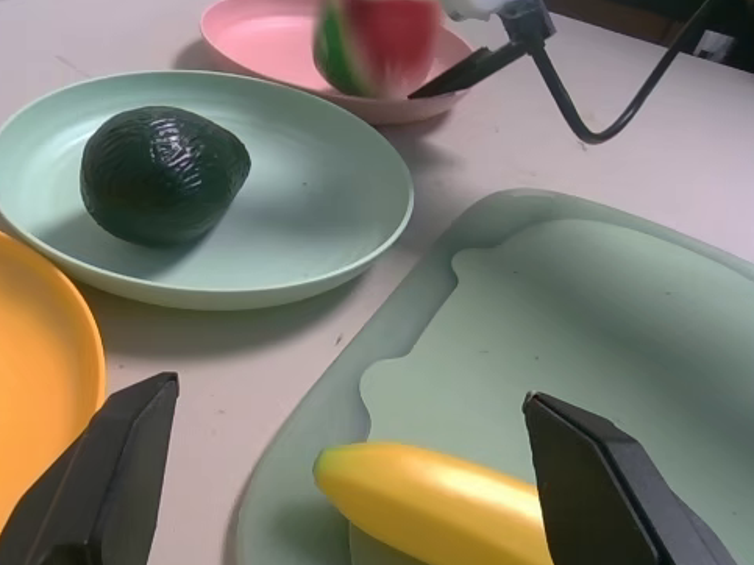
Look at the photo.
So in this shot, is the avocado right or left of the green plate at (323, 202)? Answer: left
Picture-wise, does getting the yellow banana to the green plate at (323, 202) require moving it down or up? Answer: up
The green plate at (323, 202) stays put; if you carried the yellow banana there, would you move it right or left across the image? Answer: left
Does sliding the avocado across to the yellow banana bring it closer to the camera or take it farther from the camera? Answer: closer
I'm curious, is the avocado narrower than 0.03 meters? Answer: nope
